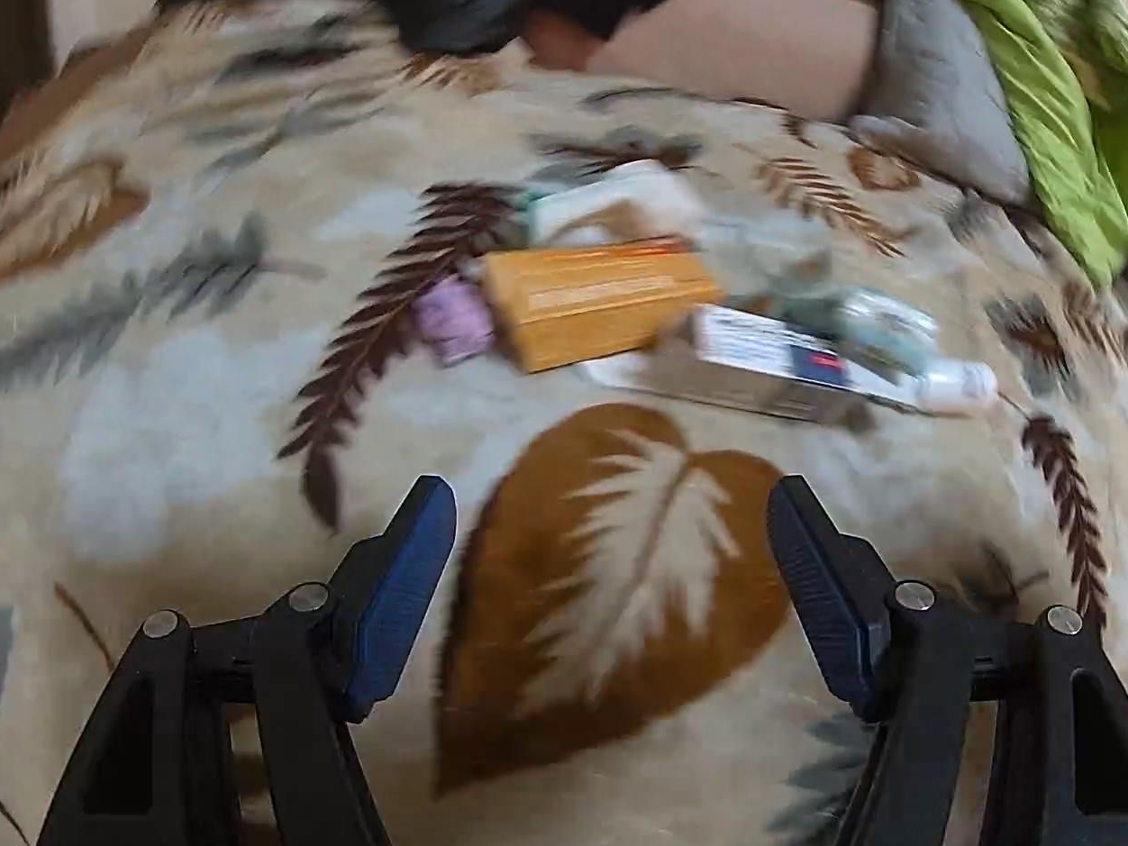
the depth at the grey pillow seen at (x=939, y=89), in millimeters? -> 550 mm
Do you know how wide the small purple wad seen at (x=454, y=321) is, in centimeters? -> 3.0 cm
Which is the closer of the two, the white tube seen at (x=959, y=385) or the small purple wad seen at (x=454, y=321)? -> the small purple wad
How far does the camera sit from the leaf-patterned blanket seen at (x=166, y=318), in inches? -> 7.0 in
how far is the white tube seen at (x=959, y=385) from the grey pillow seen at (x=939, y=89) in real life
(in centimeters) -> 49.5 cm
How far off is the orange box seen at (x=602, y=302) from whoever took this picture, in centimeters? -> 23.0 cm
